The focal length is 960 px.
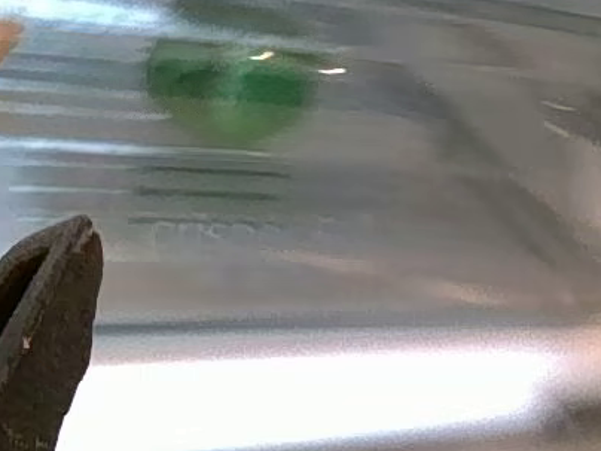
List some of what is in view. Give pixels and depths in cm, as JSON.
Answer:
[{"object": "bell pepper", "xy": [226, 88], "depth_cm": 34.3}]

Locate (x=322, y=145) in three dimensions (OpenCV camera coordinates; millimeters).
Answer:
(8, -30, 370)

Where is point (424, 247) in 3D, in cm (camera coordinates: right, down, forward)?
(5.4, 1.0, 41.5)

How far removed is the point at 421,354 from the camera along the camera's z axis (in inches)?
17.04

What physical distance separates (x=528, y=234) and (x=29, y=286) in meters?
0.350

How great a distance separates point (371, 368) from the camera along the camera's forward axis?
0.422m

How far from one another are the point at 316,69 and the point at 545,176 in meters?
0.128

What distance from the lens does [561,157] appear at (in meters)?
0.420

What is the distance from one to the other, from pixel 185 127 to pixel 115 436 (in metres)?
0.127

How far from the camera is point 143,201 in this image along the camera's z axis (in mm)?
354

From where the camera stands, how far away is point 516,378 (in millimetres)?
462

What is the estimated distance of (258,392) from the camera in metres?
0.401

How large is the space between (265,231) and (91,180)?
0.072m

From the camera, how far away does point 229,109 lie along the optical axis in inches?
13.68

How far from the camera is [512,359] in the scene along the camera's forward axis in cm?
45.8
